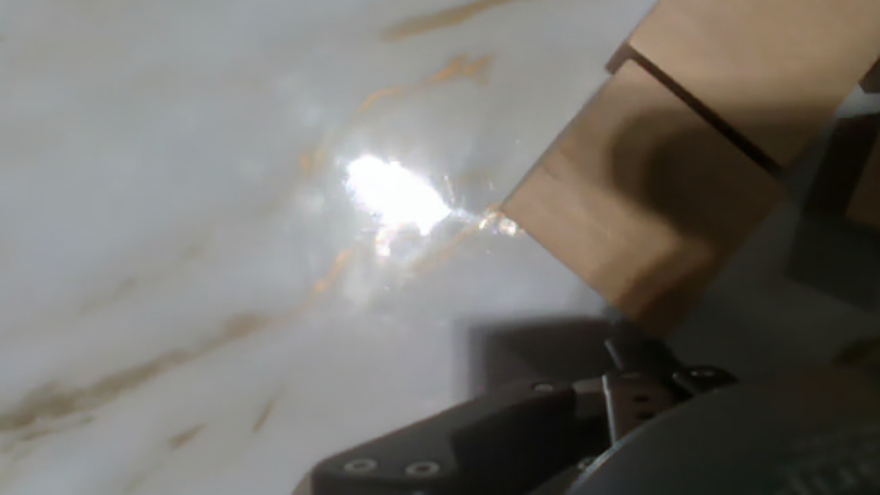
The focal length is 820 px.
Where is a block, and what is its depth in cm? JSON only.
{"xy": [643, 196], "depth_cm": 19.7}
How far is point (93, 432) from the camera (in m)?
0.246
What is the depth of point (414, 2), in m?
0.246
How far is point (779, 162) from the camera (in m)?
0.196
